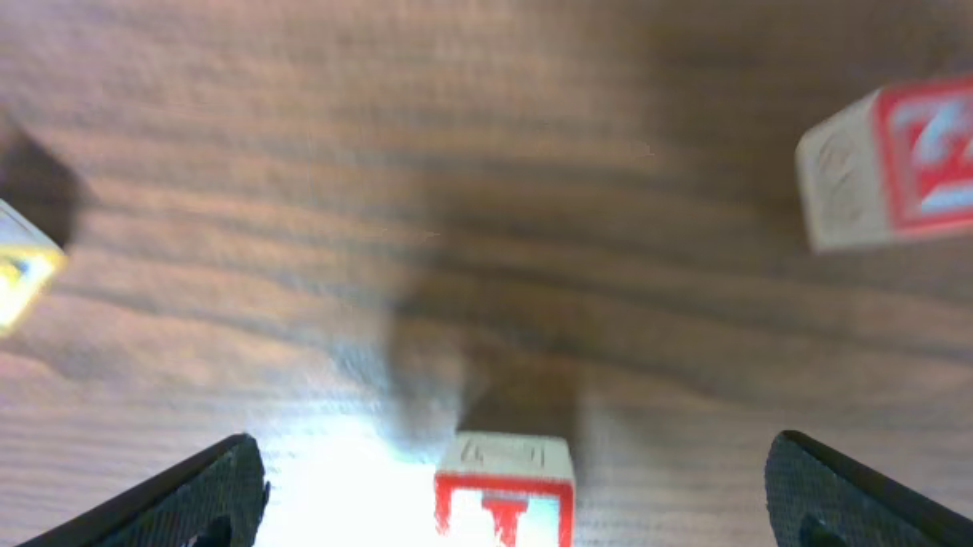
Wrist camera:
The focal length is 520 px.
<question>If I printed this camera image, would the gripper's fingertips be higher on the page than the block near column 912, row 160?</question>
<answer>no</answer>
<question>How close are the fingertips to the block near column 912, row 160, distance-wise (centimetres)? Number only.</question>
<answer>10.2</answer>
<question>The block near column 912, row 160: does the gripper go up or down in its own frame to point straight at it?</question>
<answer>up</answer>
